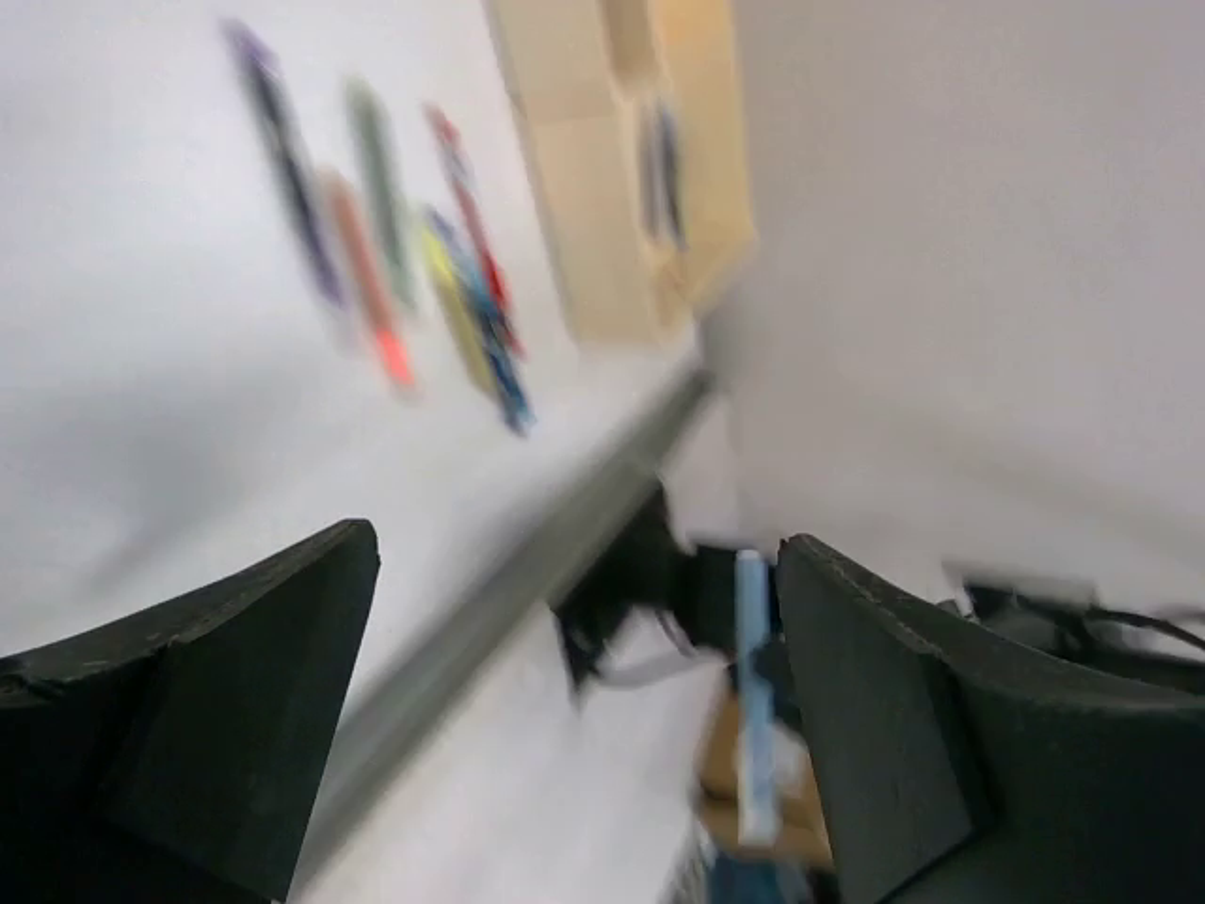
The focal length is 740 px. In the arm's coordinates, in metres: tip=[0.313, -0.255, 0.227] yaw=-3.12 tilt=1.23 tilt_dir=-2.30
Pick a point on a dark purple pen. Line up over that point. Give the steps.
Dark purple pen: at (257, 61)
Where the gripper would land: (26, 469)
Error right in the picture ≈ 0.093 m
Error up in the picture ≈ 0.163 m
Picture right, in the arm's axes = (cos(yaw), sin(yaw)) = (cos(-3.12), sin(-3.12)) = (-1.000, -0.022)
Picture up, in the arm's axes = (-sin(yaw), cos(yaw)) = (0.022, -1.000)
Move = error right * picture right + error up * picture up = 0.093 * (-1.000, -0.022) + 0.163 * (0.022, -1.000) = (-0.089, -0.165) m
Goal = tip + move = (0.313, -0.255) + (-0.089, -0.165) = (0.224, -0.420) m
Distance to move = sqrt((-0.089)^2 + (-0.165)^2) = 0.187 m
Lined up already (within 0.02 m)? 0.187 >= 0.02, so no
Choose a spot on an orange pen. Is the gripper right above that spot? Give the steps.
Orange pen: at (373, 296)
Where the gripper would land: (26, 469)
Error right in the picture ≈ 0.157 m
Error up in the picture ≈ 0.071 m
Picture right, in the arm's axes = (cos(yaw), sin(yaw)) = (cos(-3.12), sin(-3.12)) = (-1.000, -0.022)
Picture up, in the arm's axes = (-sin(yaw), cos(yaw)) = (0.022, -1.000)
Move = error right * picture right + error up * picture up = 0.157 * (-1.000, -0.022) + 0.071 * (0.022, -1.000) = (-0.155, -0.074) m
Goal = tip + move = (0.313, -0.255) + (-0.155, -0.074) = (0.158, -0.329) m
Distance to move = sqrt((-0.155)^2 + (-0.074)^2) = 0.172 m
Lined up (within 0.02 m)? 0.172 >= 0.02, so no
